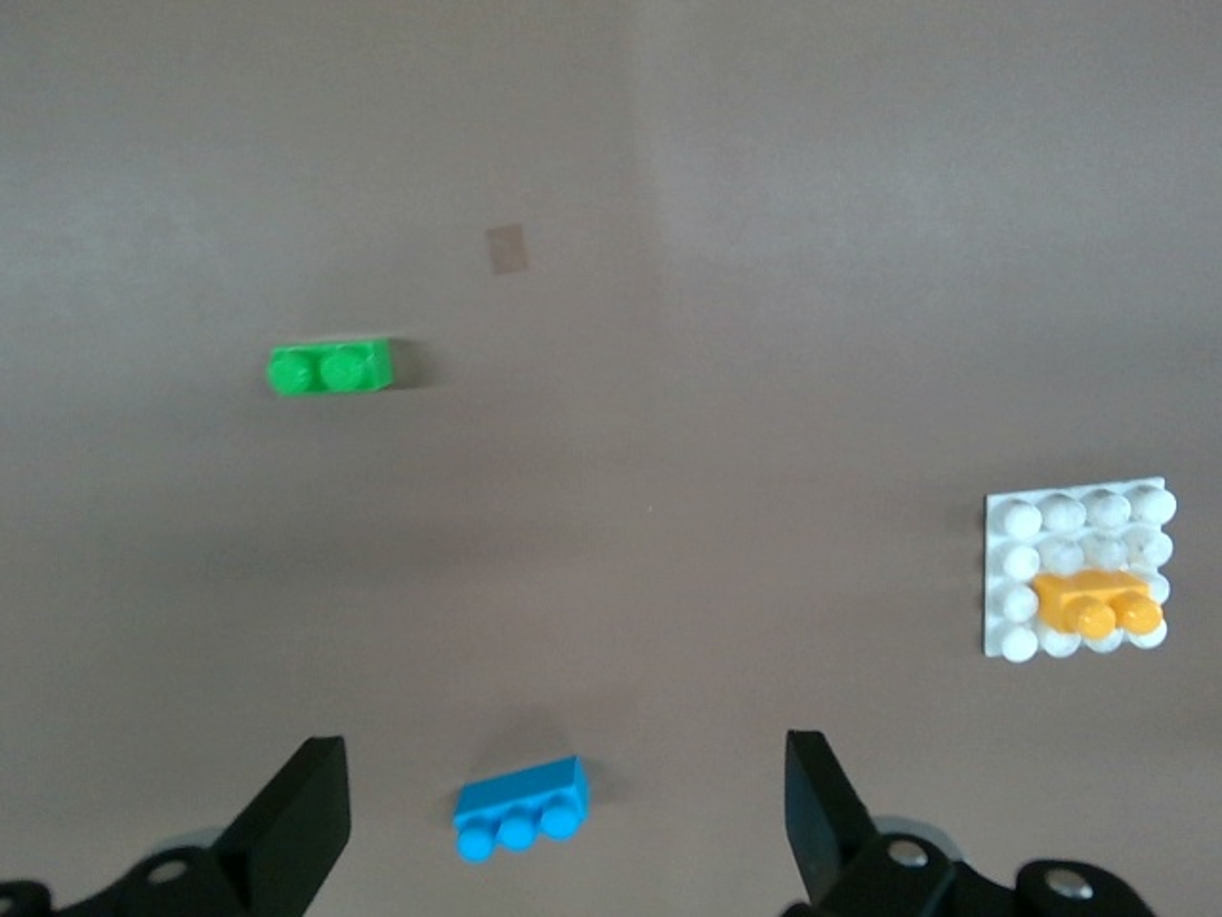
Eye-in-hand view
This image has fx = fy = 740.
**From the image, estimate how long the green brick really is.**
0.074 meters

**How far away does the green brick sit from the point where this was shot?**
0.447 meters

